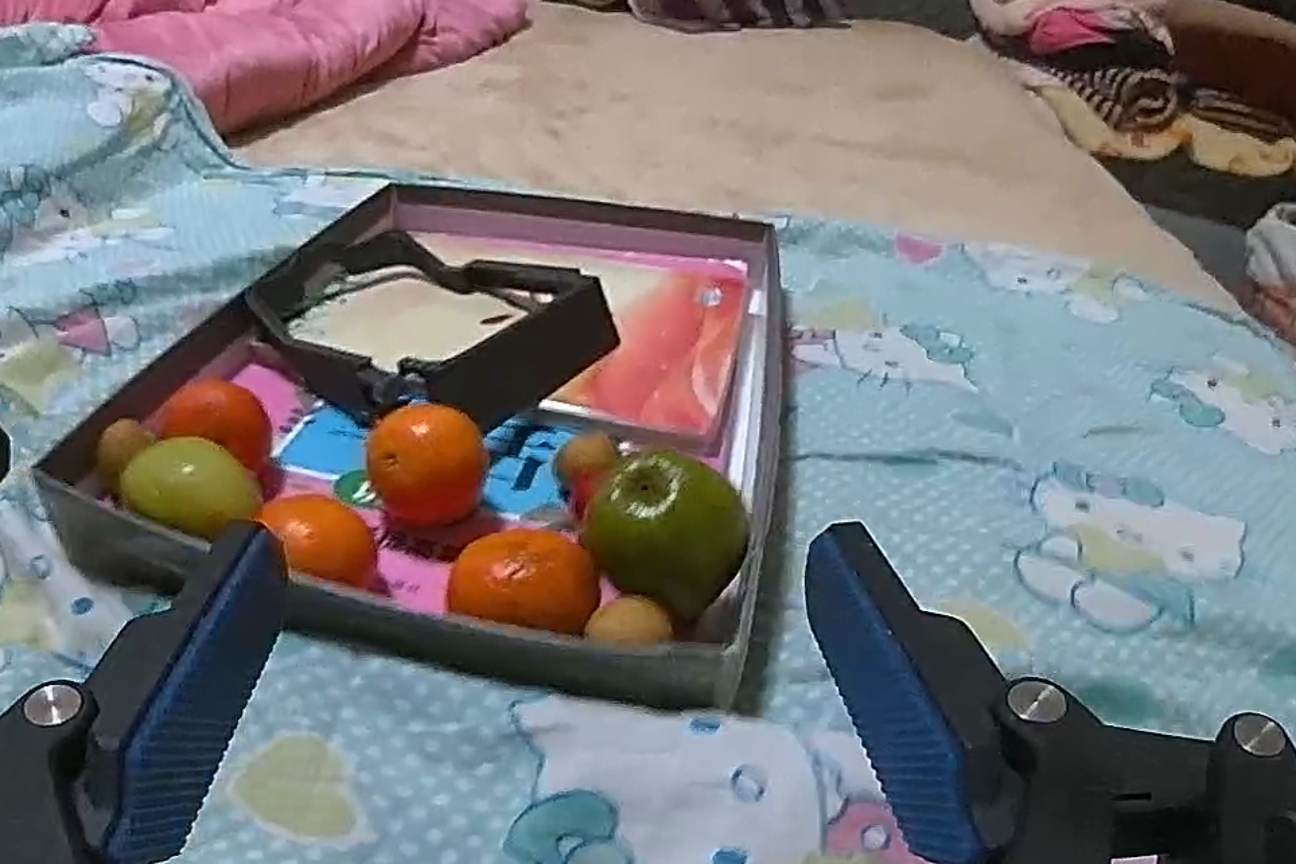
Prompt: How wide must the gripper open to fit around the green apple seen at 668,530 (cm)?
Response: 4.4

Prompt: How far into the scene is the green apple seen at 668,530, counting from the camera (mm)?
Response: 204

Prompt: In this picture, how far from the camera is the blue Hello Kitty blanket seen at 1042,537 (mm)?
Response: 243

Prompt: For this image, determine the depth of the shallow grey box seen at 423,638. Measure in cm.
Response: 19.7

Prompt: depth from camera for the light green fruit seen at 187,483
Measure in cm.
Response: 22.6

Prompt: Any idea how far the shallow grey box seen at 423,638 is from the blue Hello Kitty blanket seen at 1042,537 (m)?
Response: 0.206

